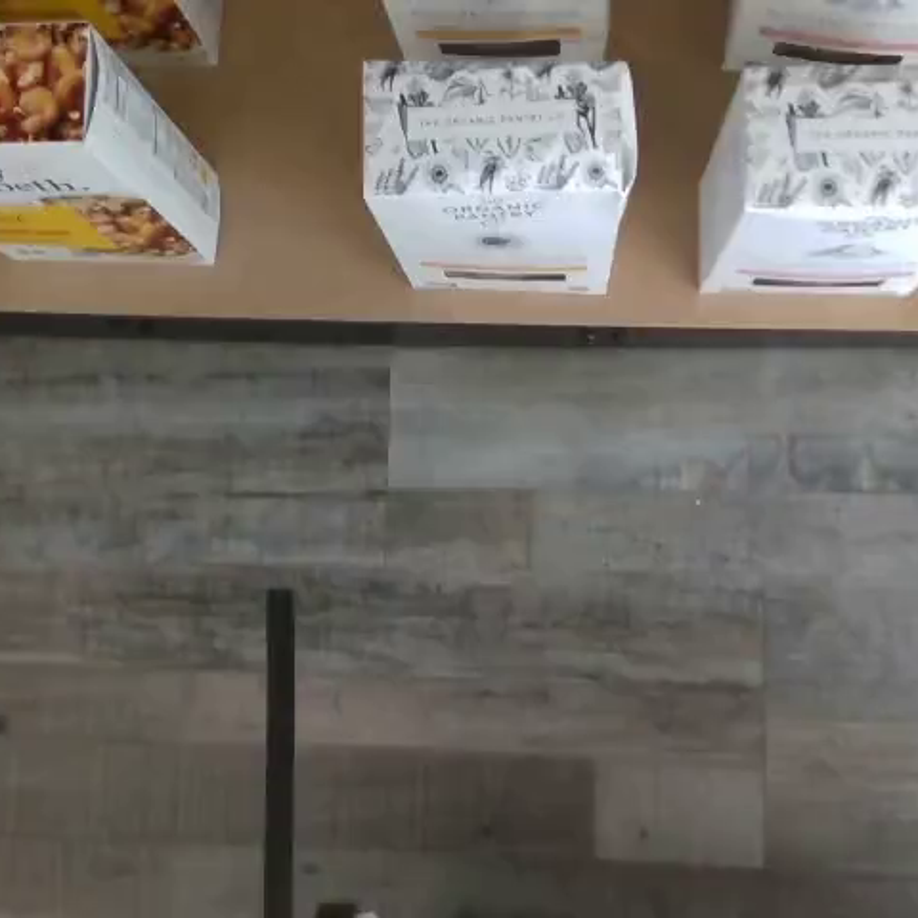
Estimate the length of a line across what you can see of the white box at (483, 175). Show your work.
Physical size ≈ 12.3 cm
Edges: (364, 174), (634, 178)
Apparent size = √((634 − 364)² + (178 − 174)²) = 270 px
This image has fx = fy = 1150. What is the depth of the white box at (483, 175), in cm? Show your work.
Depth = focal length × physical size / apparent size = 1150 × 12.3 / 270 = 52.4 cm
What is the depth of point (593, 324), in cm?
70.1
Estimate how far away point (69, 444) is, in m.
0.799
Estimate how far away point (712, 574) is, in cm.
74.8
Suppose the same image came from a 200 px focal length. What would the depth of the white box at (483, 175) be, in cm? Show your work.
Depth = focal length × physical size / apparent size = 200 × 12.3 / 270 = 9.1 cm
